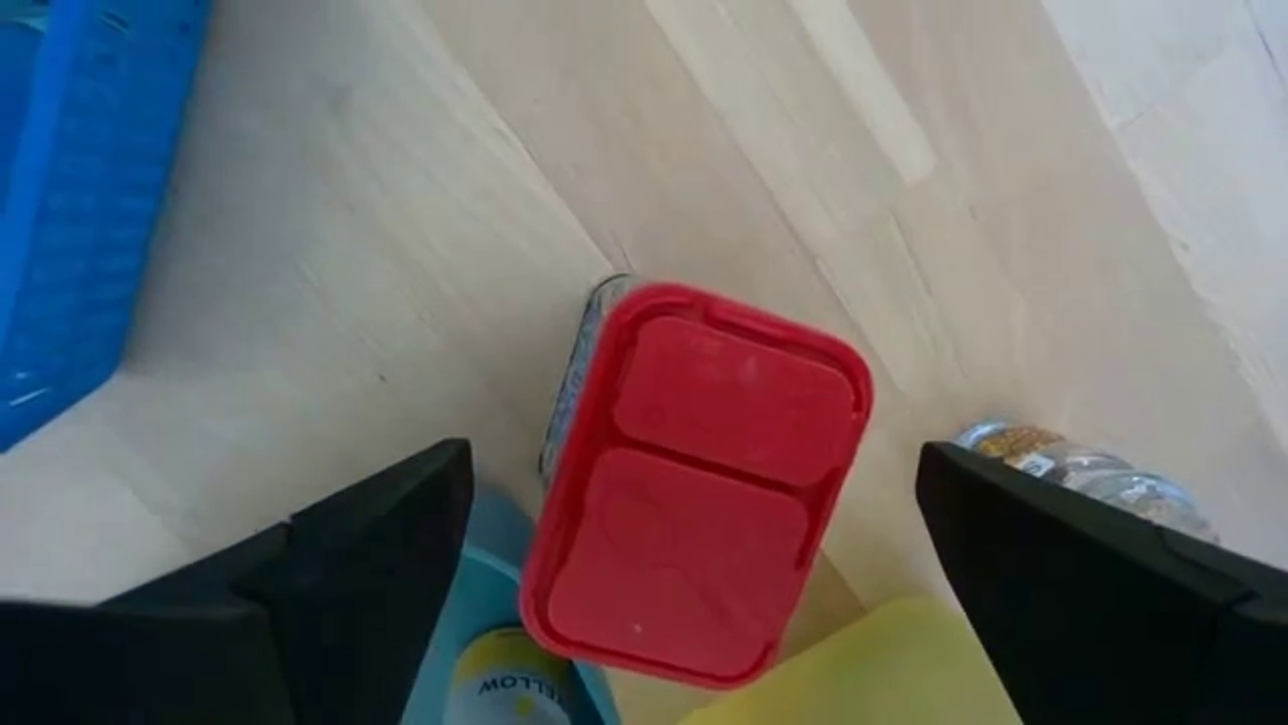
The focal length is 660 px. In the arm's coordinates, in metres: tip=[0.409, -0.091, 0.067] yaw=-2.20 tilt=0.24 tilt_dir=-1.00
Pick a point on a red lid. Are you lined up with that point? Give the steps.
Red lid: at (727, 395)
Where the gripper would land: (704, 472)
Offset right in the picture ≈ 0.003 m
Offset up in the picture ≈ 0.013 m
Picture right, in the arm's axes = (cos(yaw), sin(yaw)) = (cos(-2.20), sin(-2.20)) = (-0.589, -0.808)
Picture up, in the arm's axes = (-sin(yaw), cos(yaw)) = (0.808, -0.589)
Move = offset right × picture right + offset up × picture up = 0.003 × (-0.589, -0.808) + 0.013 × (0.808, -0.589) = (0.009, -0.010) m
Target = tip + move = (0.409, -0.091) + (0.009, -0.010) = (0.418, -0.101) m
Length of the move = √(0.009² + (-0.010)²) = 0.013 m
Lined up (within 0.02 m)? 0.013 < 0.02, so yes
